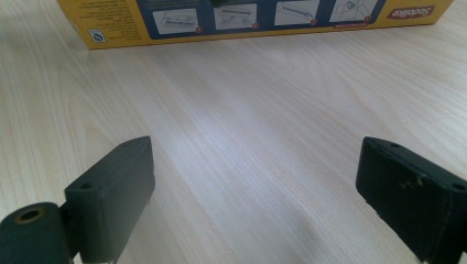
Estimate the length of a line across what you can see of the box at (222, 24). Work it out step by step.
Real size ≈ 31.7 cm
Edge pixels: (73, 24), (422, 24)
Size in the image = 422 − 73 = 349 px
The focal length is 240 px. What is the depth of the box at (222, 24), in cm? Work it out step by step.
Distance from the camera = focal length × real size / size in the image = 240 × 31.7 / 349 = 21.8 cm
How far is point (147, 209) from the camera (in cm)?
14.4
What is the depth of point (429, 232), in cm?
6.7
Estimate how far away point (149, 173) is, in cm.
9.2
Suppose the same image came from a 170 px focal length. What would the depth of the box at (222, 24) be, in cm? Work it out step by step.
Distance from the camera = focal length × real size / size in the image = 170 × 31.7 / 349 = 15.4 cm
